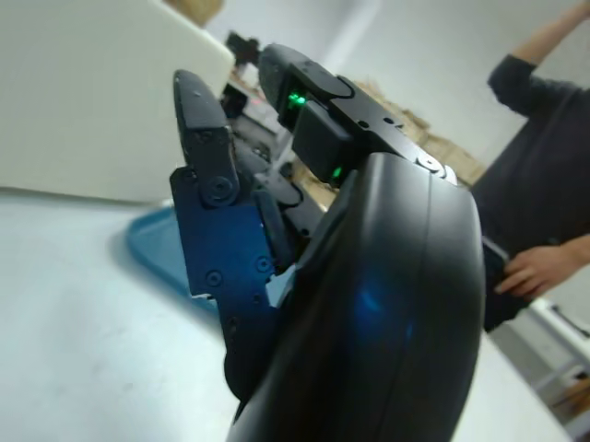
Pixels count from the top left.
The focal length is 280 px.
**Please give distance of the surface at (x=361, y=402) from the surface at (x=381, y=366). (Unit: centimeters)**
The estimated distance from the surface at (x=381, y=366) to the surface at (x=361, y=402) is 0.7cm.

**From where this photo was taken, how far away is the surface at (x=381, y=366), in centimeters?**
The range from the camera to the surface at (x=381, y=366) is 5.1cm.

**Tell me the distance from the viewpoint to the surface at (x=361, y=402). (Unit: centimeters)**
The z-distance from the camera to the surface at (x=361, y=402) is 5.0cm.

